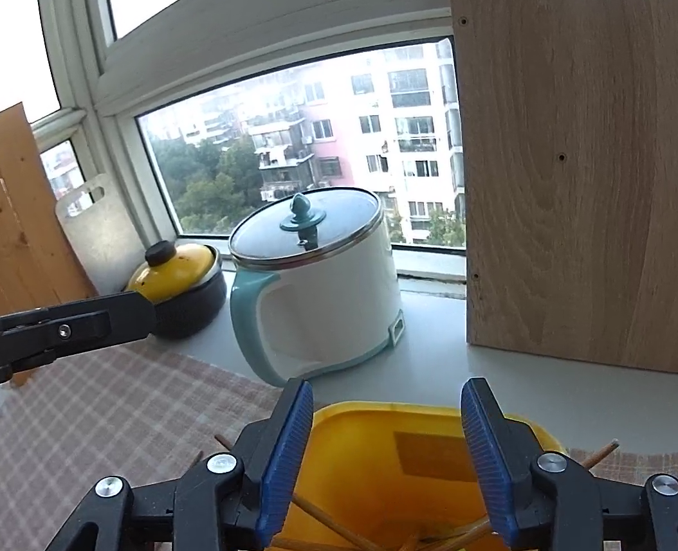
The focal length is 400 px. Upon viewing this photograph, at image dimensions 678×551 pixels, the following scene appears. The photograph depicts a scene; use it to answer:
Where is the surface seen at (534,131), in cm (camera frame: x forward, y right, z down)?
(28.6, 16.0, -12.2)

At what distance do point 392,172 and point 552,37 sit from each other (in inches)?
11.82

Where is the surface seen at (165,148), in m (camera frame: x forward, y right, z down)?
(0.705, -0.349, -0.250)

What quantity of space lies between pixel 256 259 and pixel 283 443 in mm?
281

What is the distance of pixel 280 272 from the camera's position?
0.350 m

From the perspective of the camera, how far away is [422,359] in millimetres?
412

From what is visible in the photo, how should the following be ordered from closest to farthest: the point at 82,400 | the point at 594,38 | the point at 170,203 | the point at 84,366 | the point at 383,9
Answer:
the point at 594,38 < the point at 383,9 < the point at 82,400 < the point at 84,366 < the point at 170,203

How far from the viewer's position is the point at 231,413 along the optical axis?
0.403 m

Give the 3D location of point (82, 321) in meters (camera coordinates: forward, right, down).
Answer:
(0.120, -0.093, 0.016)

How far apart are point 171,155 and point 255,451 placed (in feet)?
2.465

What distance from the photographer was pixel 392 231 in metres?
0.571

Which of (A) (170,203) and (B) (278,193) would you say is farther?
(A) (170,203)

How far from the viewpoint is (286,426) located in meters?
0.097

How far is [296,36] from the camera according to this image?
0.386 metres

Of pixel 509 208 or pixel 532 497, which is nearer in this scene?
pixel 532 497

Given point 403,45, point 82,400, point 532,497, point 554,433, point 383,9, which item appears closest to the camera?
point 532,497

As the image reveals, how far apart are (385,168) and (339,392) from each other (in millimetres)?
299

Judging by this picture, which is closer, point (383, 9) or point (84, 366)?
point (383, 9)

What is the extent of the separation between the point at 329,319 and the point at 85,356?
471 mm

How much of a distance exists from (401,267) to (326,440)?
359 millimetres

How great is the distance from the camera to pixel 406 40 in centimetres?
38.4

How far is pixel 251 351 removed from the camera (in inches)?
14.18

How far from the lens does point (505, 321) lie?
1.230ft
